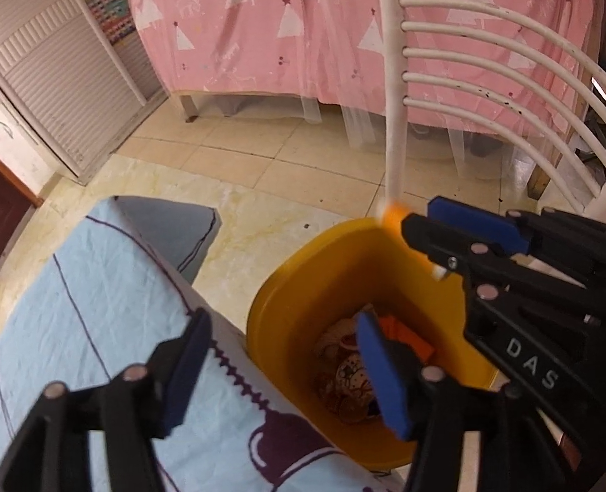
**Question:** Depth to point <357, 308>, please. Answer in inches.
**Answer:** 17.1

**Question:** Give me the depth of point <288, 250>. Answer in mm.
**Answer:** 1066

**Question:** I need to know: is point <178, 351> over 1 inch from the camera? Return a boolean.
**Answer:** true

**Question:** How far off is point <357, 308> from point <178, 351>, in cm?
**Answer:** 37.7

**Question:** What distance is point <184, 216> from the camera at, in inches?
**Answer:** 14.7

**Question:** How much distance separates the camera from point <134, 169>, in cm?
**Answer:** 153.8

